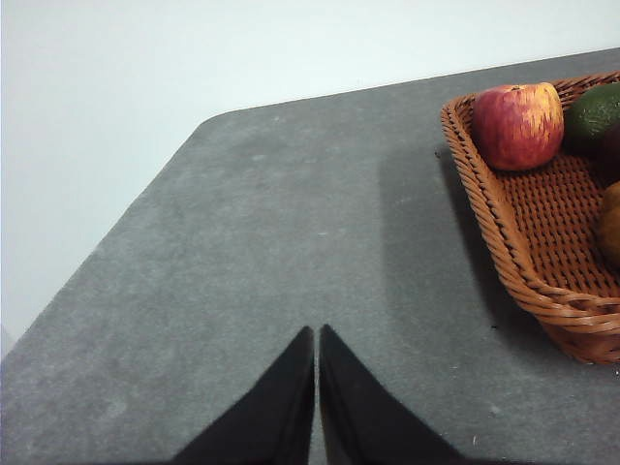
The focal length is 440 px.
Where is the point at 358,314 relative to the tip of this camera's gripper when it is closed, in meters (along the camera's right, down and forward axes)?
(0.026, 0.024, 0.167)

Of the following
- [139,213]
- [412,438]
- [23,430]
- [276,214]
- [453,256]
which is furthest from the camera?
[139,213]

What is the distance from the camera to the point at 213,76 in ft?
2.297

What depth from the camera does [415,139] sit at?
0.508 m

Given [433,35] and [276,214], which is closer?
[276,214]

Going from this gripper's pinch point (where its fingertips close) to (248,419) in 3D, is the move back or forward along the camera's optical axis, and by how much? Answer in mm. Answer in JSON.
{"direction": "back", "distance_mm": 46}

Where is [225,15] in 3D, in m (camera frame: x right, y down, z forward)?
(-0.136, -0.323, 0.654)

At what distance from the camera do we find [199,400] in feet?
0.841

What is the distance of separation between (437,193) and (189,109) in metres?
0.491

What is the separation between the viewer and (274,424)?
2.99 inches

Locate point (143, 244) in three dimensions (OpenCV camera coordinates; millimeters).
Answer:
(-164, 11, 418)

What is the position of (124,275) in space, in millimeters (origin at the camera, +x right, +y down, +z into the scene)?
(-166, 37, 380)

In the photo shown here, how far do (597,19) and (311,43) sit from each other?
420mm

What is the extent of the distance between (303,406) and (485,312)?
20.5 centimetres

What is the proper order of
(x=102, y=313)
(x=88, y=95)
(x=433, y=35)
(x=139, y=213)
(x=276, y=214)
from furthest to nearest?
(x=88, y=95)
(x=433, y=35)
(x=139, y=213)
(x=276, y=214)
(x=102, y=313)

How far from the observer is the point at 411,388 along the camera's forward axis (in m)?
0.237

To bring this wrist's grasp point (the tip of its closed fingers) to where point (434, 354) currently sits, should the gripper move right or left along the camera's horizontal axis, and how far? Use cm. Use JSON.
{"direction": "right", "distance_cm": 6.6}

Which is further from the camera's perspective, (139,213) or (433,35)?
(433,35)

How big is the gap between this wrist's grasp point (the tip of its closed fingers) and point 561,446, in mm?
149

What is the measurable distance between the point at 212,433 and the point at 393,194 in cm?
35.7

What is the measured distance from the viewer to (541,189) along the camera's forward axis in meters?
0.351

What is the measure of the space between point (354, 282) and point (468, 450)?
0.138 metres

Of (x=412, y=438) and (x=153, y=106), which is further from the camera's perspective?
(x=153, y=106)

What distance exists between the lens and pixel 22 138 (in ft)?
2.515

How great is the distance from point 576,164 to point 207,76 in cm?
54.6

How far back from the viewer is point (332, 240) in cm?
36.8

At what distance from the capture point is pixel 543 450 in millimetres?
199
